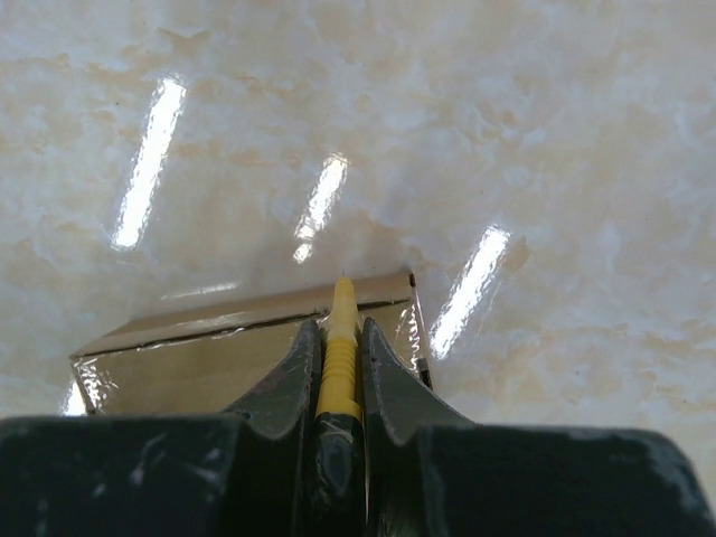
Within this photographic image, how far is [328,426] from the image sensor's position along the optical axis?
0.089 metres

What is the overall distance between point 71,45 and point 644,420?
1.307ft

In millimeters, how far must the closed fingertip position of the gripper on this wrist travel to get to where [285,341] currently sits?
108

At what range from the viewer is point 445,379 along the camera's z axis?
27.0 centimetres

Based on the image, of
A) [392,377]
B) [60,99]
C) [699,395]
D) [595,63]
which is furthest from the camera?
[699,395]

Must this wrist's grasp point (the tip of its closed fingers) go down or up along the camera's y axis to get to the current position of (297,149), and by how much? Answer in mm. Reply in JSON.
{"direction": "up", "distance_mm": 88}

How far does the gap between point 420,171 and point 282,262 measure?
9.4 cm

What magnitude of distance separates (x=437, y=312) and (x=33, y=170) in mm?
252

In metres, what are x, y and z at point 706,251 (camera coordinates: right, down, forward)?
(0.195, -0.012, 0.242)

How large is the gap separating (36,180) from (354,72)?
0.196 m

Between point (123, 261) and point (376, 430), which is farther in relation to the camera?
point (123, 261)

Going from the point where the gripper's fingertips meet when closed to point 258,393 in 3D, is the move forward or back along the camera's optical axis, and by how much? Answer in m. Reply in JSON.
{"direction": "back", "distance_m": 0.061}

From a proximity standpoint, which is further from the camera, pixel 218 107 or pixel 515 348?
pixel 515 348

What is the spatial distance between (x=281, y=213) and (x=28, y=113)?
0.154m

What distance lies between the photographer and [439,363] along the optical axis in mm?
268

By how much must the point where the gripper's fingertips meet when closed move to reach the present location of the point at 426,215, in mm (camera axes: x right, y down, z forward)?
(42, -52, 97)

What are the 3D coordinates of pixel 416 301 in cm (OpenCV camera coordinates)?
(3.4, 1.7, 25.5)

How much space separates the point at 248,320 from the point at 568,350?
19.0 cm

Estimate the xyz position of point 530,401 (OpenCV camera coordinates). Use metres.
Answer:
(0.107, 0.080, 0.270)

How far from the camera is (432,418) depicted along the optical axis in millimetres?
73

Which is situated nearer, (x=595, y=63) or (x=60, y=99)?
(x=595, y=63)

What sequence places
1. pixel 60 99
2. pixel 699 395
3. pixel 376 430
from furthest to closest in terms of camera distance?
pixel 699 395 > pixel 60 99 > pixel 376 430

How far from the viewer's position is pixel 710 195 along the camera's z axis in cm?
23.5

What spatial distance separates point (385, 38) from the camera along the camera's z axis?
8.88 inches

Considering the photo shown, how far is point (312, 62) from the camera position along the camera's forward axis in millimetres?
230

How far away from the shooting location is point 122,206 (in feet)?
0.838

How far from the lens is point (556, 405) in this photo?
27.0 cm
